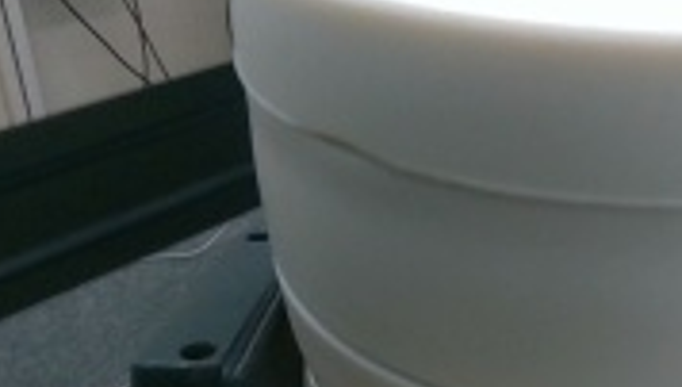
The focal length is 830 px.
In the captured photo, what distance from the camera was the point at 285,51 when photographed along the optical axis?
55 millimetres

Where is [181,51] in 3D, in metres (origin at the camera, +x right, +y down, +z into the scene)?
(-0.304, -0.280, 1.733)

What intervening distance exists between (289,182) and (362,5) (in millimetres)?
16

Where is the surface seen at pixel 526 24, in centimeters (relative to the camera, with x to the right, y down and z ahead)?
(1.0, -0.9, 4.4)

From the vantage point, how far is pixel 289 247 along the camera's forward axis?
6.6 cm

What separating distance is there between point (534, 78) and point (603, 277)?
13 mm

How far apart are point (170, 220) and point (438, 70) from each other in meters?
0.300

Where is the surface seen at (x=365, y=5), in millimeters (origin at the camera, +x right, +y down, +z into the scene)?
(2, -11, 48)

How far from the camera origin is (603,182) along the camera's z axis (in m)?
0.046

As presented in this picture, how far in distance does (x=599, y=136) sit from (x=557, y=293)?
0.036 ft

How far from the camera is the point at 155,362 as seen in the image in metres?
0.075

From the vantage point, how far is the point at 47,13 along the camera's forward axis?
155.9 centimetres

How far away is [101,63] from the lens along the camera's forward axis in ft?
5.417

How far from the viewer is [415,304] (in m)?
0.056

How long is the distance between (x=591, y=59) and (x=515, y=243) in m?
0.012

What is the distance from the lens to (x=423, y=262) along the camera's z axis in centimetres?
5.4

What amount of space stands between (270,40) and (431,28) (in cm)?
1.3

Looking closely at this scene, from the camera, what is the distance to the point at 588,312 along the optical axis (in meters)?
0.051
